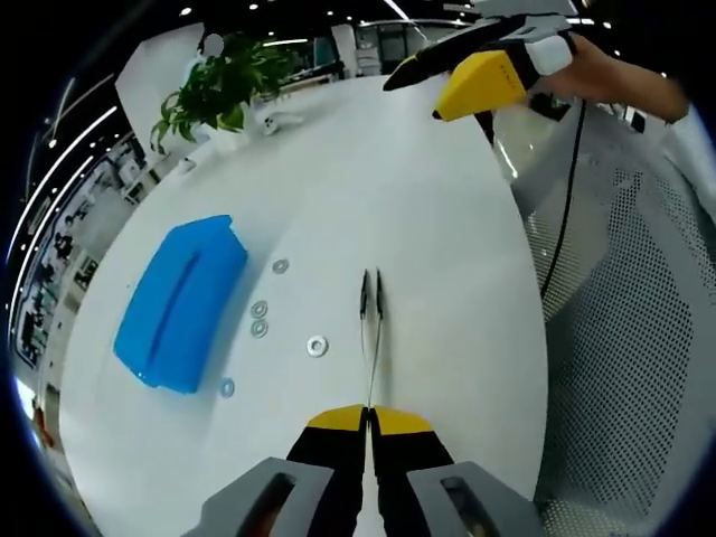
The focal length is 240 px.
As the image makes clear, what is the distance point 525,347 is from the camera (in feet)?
0.466

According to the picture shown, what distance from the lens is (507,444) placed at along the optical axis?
0.361ft

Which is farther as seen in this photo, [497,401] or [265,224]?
[265,224]

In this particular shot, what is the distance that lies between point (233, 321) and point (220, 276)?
0.044 meters

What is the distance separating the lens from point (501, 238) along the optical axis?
19.5 cm

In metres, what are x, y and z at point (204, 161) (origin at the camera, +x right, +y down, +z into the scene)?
(-0.528, -0.400, 0.521)

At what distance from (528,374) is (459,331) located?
61 mm

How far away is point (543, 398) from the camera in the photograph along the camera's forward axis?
120mm

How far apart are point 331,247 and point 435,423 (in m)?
0.169

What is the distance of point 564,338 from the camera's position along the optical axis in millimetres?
141

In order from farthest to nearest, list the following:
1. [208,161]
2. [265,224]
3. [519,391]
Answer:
1. [208,161]
2. [265,224]
3. [519,391]

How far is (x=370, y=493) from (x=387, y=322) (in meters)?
0.121

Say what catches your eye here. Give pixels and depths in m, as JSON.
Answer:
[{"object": "tweezers", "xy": [379, 302], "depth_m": 0.175}]

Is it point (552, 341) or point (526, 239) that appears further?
point (526, 239)

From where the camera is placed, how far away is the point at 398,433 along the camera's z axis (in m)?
0.079

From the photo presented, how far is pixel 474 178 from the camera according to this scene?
250mm

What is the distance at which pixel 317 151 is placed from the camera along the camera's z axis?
34.7cm

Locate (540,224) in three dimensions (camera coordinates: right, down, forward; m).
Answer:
(0.184, -0.071, 0.206)
